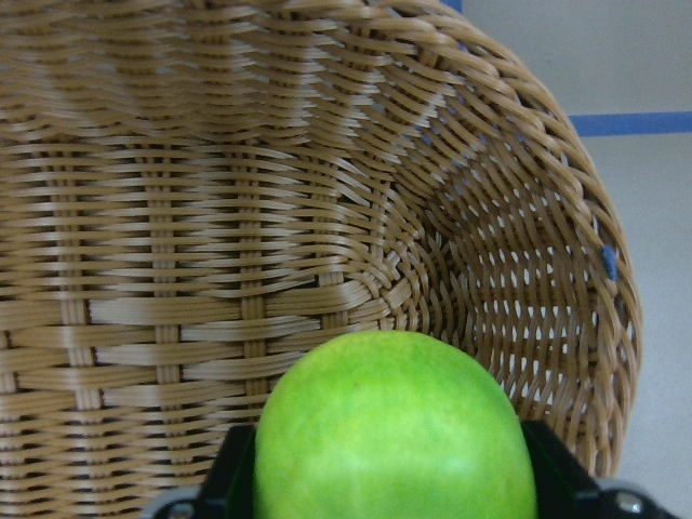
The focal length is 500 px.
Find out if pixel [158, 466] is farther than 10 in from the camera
no
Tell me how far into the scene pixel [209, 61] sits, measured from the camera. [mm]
164 mm
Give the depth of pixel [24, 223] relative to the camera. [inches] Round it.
7 in
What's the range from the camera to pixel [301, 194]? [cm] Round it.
21 cm
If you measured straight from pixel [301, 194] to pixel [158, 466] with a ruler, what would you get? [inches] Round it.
5 in
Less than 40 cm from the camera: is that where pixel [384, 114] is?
yes
